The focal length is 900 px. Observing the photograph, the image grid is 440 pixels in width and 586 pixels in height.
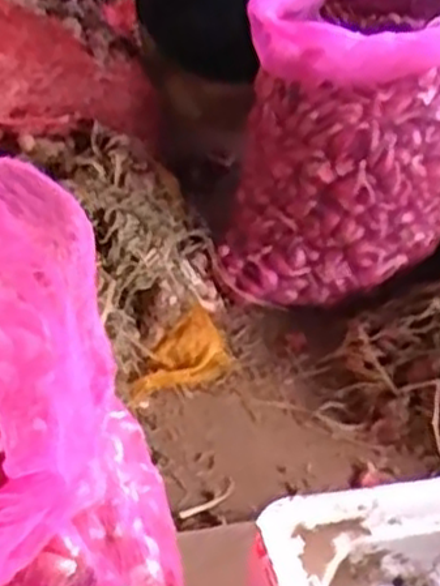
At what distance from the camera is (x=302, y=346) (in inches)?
49.71

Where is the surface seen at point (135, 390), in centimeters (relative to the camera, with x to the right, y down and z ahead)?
(-11.0, 12.6, 115.0)

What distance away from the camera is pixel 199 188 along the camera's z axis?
1641 mm

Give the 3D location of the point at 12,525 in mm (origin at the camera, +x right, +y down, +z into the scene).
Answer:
(-92, 103, 392)

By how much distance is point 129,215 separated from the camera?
125.3 centimetres

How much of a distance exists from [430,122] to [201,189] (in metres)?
0.551

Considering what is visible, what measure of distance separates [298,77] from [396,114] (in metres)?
0.137

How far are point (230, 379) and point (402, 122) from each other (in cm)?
40.4

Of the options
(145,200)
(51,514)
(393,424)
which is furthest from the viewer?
(145,200)

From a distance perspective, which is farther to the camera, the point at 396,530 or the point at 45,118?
the point at 45,118

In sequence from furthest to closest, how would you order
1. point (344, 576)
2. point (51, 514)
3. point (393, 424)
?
point (393, 424) → point (344, 576) → point (51, 514)

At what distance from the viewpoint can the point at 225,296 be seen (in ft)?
4.324

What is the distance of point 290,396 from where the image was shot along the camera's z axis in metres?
1.202

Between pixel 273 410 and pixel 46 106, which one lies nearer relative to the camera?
pixel 273 410

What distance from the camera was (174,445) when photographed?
1.106m

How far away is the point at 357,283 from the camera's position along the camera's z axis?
129.3cm

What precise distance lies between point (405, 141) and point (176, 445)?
488 millimetres

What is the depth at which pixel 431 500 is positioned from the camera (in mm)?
486

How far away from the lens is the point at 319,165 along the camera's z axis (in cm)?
121.6

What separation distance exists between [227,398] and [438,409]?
26.7 centimetres

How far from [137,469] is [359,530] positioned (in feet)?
0.474

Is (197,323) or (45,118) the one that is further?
(45,118)

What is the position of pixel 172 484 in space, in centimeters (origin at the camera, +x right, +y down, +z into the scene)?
(-5.6, 22.9, 106.7)
